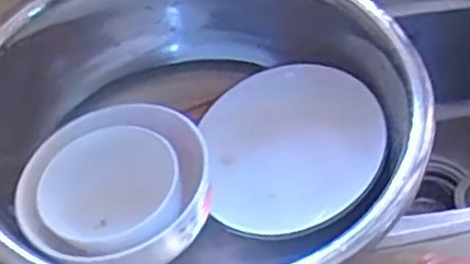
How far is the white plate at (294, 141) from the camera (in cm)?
67.0
